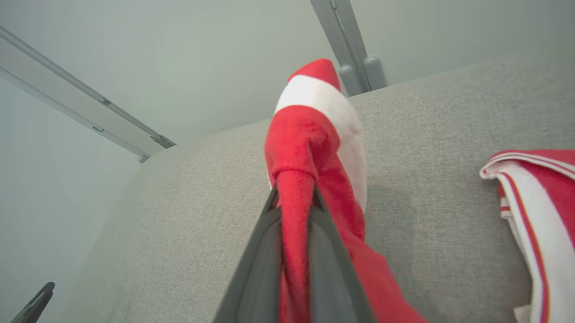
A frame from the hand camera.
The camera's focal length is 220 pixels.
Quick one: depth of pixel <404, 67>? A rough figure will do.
Approx. 526 millimeters.
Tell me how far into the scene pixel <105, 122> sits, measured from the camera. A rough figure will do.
Approx. 918 millimeters.
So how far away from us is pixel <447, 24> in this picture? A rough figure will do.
Approx. 426 millimeters.
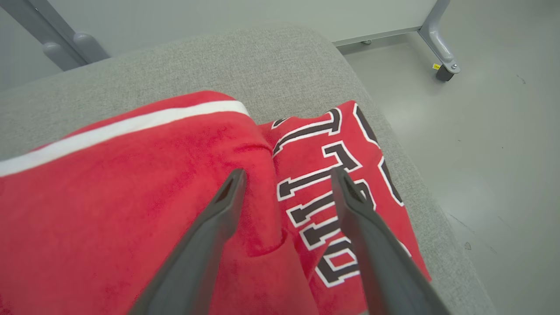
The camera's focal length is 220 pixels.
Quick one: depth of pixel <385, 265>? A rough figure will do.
Approx. 63 millimeters.
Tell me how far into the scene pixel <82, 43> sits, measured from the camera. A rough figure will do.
Approx. 427 millimeters.
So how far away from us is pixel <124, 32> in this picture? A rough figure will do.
Approx. 438 millimeters.
